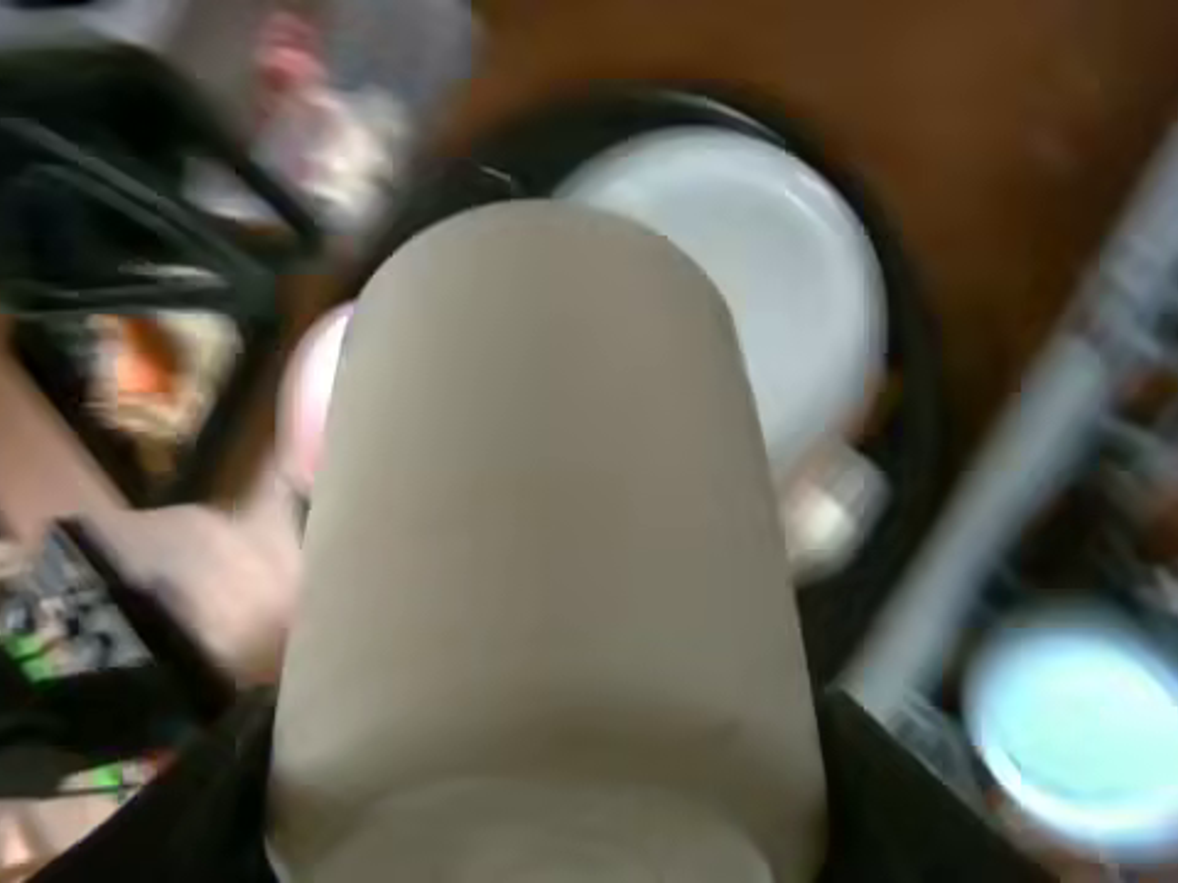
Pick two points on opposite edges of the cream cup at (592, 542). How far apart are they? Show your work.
True size ≈ 5.9 cm
Opposite edges: (305, 542), (781, 542)
Size in the image = 781 − 305 = 476 px
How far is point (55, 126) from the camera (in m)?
0.221
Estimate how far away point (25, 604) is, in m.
0.632
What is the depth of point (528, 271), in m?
0.109
